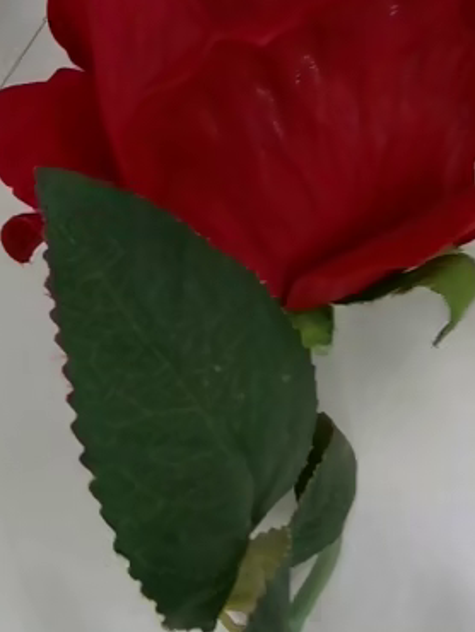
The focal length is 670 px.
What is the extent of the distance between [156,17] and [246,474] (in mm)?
58

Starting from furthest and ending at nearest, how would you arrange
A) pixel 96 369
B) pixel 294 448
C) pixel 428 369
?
pixel 428 369, pixel 294 448, pixel 96 369

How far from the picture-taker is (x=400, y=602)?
150 millimetres

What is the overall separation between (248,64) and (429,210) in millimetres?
29

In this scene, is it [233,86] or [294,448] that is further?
[294,448]

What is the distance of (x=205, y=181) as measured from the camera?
80mm

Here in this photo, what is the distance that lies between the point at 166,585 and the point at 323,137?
5.5cm

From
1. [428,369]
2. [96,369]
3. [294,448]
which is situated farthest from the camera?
[428,369]

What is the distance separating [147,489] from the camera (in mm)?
76

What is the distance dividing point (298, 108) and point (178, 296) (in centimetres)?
2.5

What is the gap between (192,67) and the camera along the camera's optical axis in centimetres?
7.6

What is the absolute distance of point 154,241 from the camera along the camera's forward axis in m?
0.076

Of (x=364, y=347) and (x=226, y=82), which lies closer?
(x=226, y=82)

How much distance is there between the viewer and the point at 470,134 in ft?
0.271

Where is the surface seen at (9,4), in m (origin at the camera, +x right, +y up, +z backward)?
(-0.048, 0.066, -0.137)

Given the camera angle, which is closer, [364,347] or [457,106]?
[457,106]

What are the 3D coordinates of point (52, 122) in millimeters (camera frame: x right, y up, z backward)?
(-29, 30, -103)

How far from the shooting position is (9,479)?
0.520 ft

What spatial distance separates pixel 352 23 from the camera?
7.3cm

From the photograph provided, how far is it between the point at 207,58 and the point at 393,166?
25 millimetres

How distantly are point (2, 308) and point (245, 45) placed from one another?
0.098 meters

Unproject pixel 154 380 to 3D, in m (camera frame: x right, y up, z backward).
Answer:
(-0.009, -0.007, -0.076)

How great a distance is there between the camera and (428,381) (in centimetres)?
14.0
